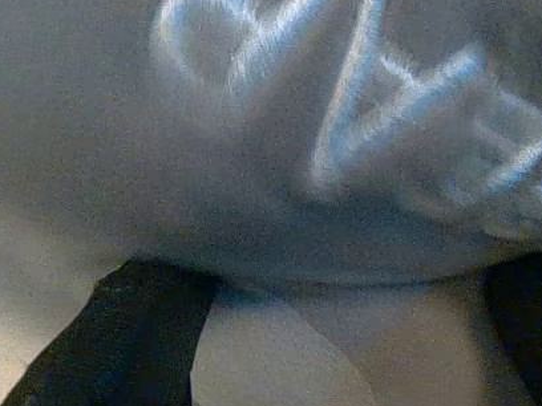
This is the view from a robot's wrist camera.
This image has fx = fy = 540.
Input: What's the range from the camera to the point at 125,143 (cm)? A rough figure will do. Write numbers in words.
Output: Seven centimetres
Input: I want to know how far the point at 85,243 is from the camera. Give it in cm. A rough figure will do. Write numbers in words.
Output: Eight centimetres
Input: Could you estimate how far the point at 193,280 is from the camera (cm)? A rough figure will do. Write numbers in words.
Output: Nine centimetres
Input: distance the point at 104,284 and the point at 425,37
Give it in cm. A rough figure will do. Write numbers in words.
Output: Five centimetres
